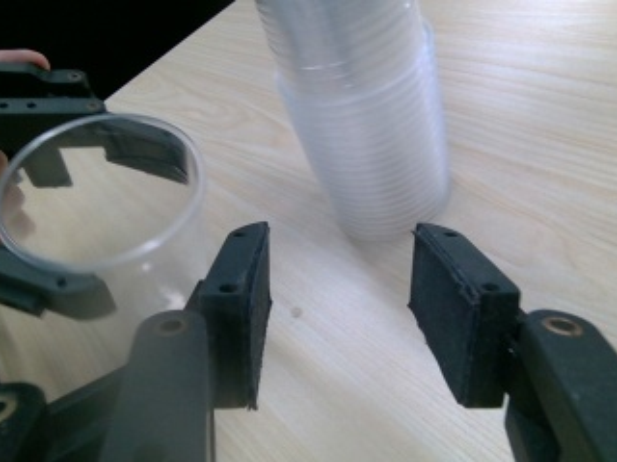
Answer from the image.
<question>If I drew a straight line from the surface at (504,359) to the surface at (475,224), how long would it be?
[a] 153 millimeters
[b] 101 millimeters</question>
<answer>[a] 153 millimeters</answer>
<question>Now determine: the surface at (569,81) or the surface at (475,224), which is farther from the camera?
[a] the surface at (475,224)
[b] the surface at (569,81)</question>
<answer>[b] the surface at (569,81)</answer>
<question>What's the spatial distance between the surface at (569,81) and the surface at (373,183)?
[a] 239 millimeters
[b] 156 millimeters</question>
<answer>[b] 156 millimeters</answer>
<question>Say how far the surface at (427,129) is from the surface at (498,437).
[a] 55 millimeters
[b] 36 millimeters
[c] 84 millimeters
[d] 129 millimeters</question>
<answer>[d] 129 millimeters</answer>
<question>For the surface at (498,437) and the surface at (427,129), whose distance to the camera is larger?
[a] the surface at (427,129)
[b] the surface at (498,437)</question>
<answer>[a] the surface at (427,129)</answer>
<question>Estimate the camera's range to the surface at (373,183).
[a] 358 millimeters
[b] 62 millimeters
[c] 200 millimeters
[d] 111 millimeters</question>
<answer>[c] 200 millimeters</answer>
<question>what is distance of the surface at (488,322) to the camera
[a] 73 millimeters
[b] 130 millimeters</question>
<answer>[a] 73 millimeters</answer>
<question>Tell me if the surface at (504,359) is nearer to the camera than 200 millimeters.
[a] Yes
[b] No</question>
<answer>[a] Yes</answer>
